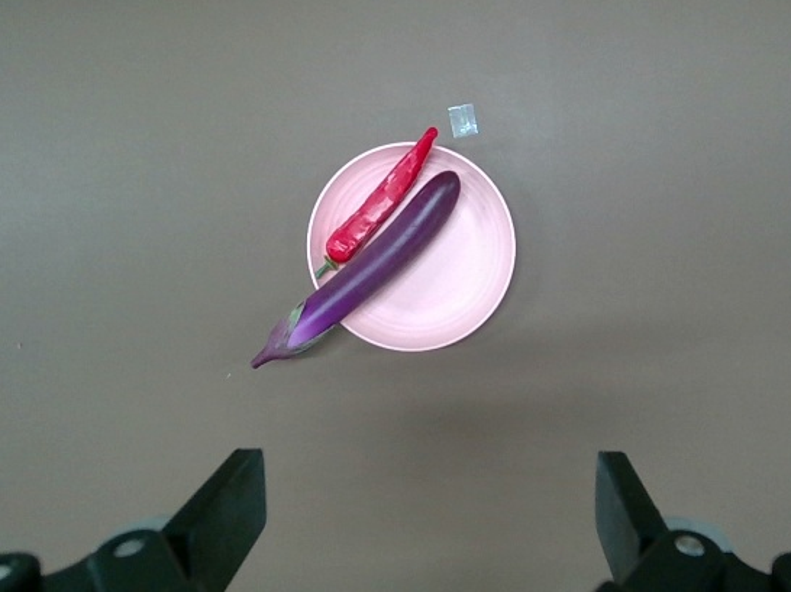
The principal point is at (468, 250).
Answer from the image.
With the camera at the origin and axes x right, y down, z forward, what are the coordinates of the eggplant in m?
(-0.049, -0.019, 0.503)
